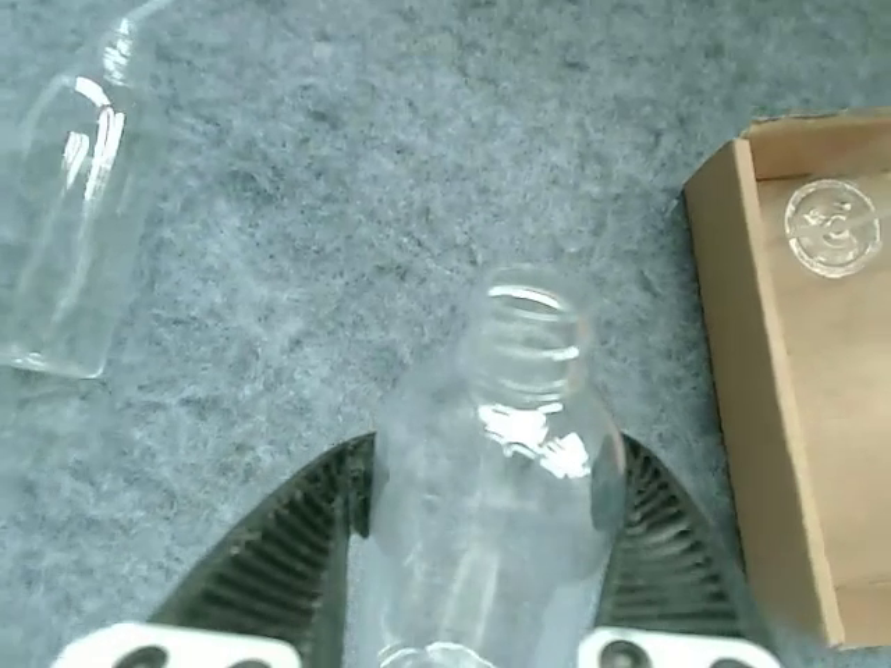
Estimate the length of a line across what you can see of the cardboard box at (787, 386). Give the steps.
Real size ≈ 15.8 cm
Endpoints: (787, 117), (787, 628)
Apparent size = 628 - 117 = 511 px
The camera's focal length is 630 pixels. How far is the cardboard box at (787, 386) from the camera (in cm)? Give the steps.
Depth = focal length * real size / apparent size = 630 * 15.8 / 511 = 19.5 cm
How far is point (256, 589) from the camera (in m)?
0.083
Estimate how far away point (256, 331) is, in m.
0.215
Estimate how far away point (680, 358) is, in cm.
22.5
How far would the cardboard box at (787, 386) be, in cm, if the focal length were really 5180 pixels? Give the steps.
Depth = focal length * real size / apparent size = 5180 * 15.8 / 511 = 160.2 cm
